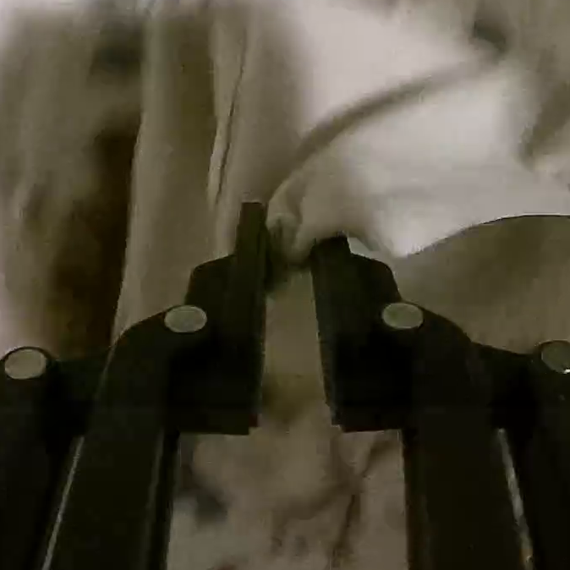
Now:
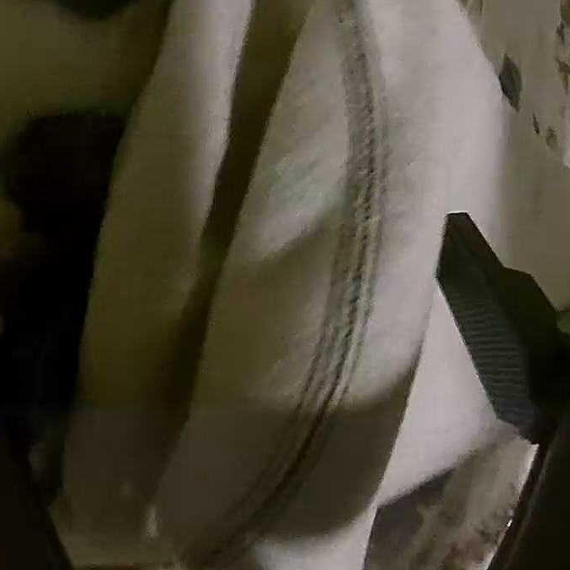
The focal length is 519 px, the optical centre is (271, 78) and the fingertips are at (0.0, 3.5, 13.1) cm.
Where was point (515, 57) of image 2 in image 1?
[498, 21]
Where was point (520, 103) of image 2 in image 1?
[516, 52]
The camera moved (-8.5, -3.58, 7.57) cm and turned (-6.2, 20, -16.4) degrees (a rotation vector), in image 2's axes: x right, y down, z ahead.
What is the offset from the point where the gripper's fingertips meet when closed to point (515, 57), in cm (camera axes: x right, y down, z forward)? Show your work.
Same point in image 1: (498, 21)
Lens distortion: noticeable, but triangulation still works here
Without the rotation = (498, 21) rotated by (6.2, -20, 16.4) degrees = (321, 8)
Disparity in x = 321 - 515 = -194 px
Pixels from centre = 321 - 271 = 50 px
Depth = (focal length × move right - pixels from centre × move ahead) / disparity = (519 × (-8.5) - 50 × 7.57) / (-194) = (-4411.5 - 378.5) / (-194) = -4790 / (-194) = 24.7 cm
Right of the camera ≈ 12.6 cm
Down from the camera ≈ -1.1 cm
From the fingertips = (right, down, depth) - fingertips = (12.6, -1.1, 24.7) - (0.0, 3.5, 13.1) = (12.6, -4.6, 11.6) cm
If I closed now, would that point be between the fingertips? no
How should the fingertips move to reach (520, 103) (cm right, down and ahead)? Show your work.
Same point in image 1: (516, 52)
Lens distortion: noticeable, but triangulation still works here
Without the rotation = (516, 52) rotated by (6.2, -20, 16.4) degrees = (327, 40)
Disparity in x = 327 - 520 = -193 px
Pixels from centre = 327 - 271 = 56 px
Depth = (focal length × move right - pixels from centre × move ahead) / disparity = (519 × (-8.5) - 56 × 7.57) / (-193) = (-4411.5 - 423.92) / (-193) = -4835.42 / (-193) = 25.1 cm
Right of the camera ≈ 13.2 cm
Down from the camera ≈ 1.3 cm
From the fingertips = (right, down, depth) - fingertips = (13.2, 1.3, 25.1) - (0.0, 3.5, 13.1) = (13.2, -2.2, 12.0) cm
If I closed now, would that point be between the fingertips? no
